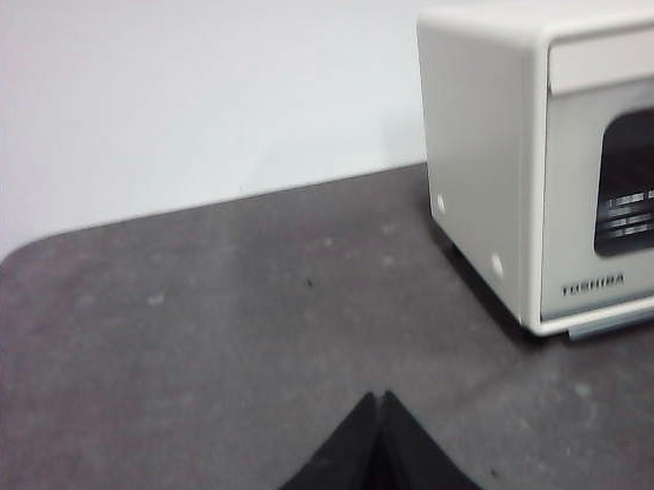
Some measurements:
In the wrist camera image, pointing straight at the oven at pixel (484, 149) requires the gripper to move up.
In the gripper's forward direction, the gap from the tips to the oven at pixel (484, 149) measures 24.1 centimeters.
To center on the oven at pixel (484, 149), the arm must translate right.
